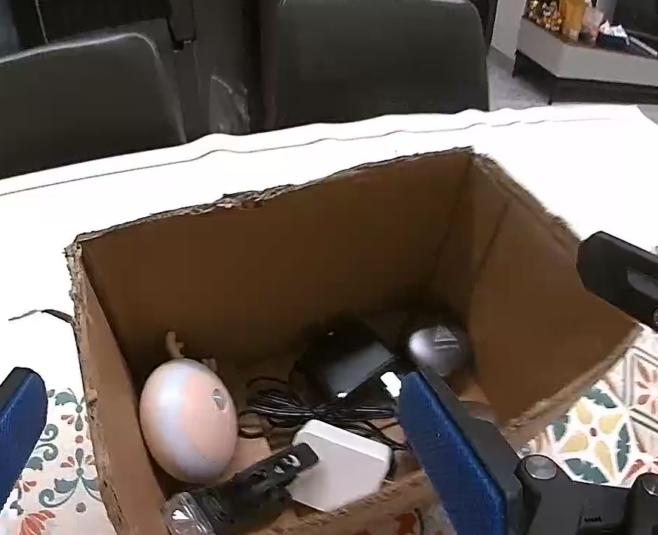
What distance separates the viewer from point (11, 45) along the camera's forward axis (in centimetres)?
101.7

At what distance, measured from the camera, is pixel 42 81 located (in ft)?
1.478

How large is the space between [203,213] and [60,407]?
0.190 m

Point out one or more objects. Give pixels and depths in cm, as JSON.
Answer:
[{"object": "white charger", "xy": [338, 475], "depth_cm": 22.8}, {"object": "open cardboard box", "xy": [541, 260], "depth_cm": 23.7}, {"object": "silver mouse", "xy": [439, 347], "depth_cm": 30.0}, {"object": "black flat gadget", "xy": [243, 494], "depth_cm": 20.0}]

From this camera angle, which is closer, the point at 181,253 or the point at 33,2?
the point at 181,253

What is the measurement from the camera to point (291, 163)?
485mm

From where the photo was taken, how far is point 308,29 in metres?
0.635

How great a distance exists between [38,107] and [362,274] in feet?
1.482

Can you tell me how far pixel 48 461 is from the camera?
0.806 feet

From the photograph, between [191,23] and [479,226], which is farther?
[191,23]

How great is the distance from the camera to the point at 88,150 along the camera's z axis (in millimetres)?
503

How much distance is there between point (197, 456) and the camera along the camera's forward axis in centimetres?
20.8

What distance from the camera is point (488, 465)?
0.263 ft

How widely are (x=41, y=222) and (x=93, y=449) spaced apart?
14.18 inches

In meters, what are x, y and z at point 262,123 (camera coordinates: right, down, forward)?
(-0.233, -0.530, 1.638)

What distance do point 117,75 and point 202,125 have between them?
119.7cm

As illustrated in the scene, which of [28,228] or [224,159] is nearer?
[28,228]

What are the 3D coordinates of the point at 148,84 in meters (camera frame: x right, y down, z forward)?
(-0.210, -0.221, 0.495)
